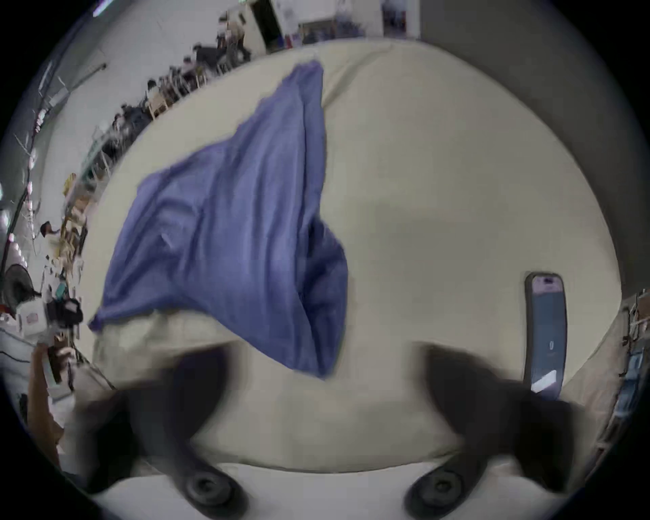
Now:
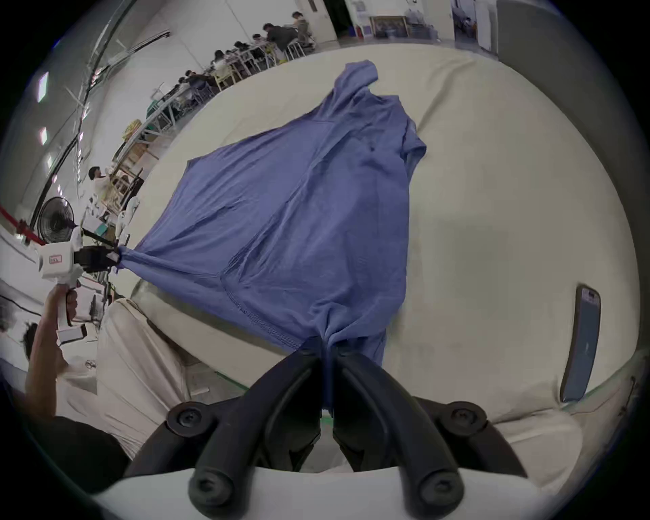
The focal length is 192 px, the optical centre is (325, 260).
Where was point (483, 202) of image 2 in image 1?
[366, 215]
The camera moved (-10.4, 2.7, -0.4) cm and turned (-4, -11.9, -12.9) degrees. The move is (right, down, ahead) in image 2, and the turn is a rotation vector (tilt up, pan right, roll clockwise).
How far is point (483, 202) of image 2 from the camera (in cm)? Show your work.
In image 1: (366, 215)
Lens distortion: too large to triangulate
Estimated depth: about 17.8 cm
